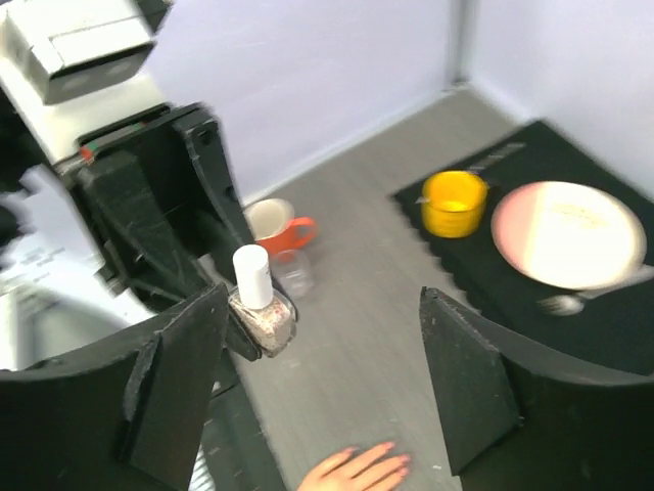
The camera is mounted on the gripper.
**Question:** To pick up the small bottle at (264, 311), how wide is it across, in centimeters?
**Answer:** Around 2.4 centimeters, I'd say.

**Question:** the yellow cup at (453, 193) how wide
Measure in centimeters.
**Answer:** It's about 9.6 centimeters across.

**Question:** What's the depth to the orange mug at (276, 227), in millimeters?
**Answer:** It's 709 millimeters away.

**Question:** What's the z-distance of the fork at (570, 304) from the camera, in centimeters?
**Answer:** Maybe 59.8 centimeters.

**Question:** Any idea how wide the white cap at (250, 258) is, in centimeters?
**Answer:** It measures about 1.6 centimeters.

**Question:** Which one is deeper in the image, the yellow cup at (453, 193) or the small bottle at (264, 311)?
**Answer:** That would be the yellow cup.

